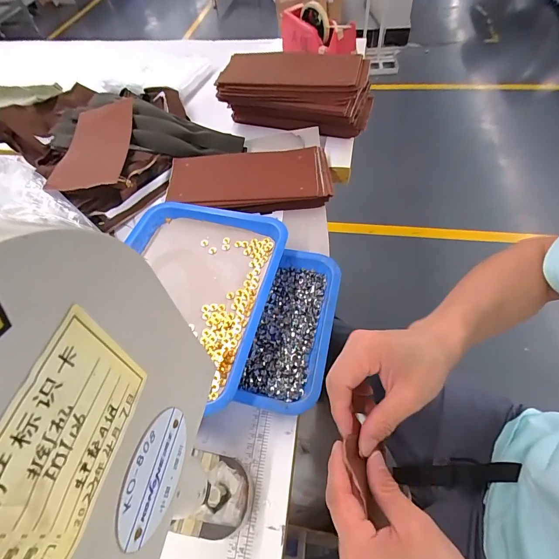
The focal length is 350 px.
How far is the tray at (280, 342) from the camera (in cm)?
45.1
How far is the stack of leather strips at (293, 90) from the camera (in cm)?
67.1
